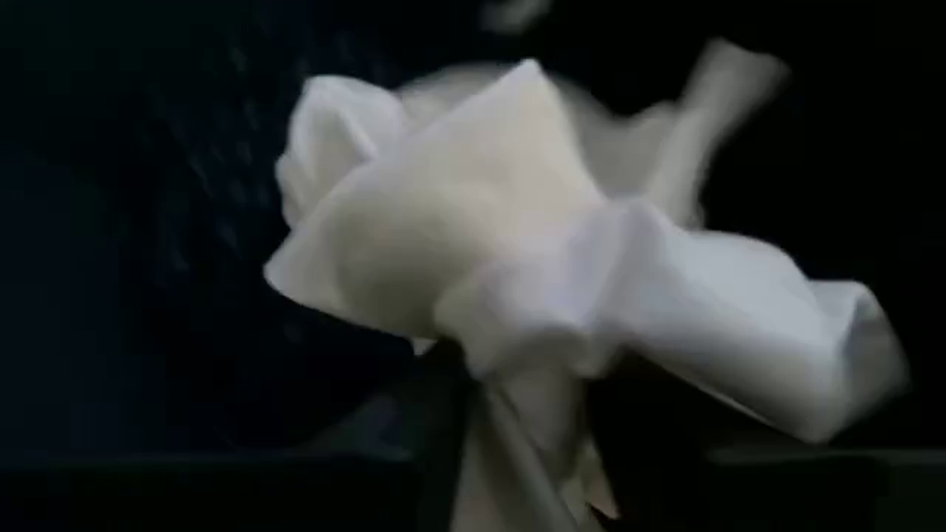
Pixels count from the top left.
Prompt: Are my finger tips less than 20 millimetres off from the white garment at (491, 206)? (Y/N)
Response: N

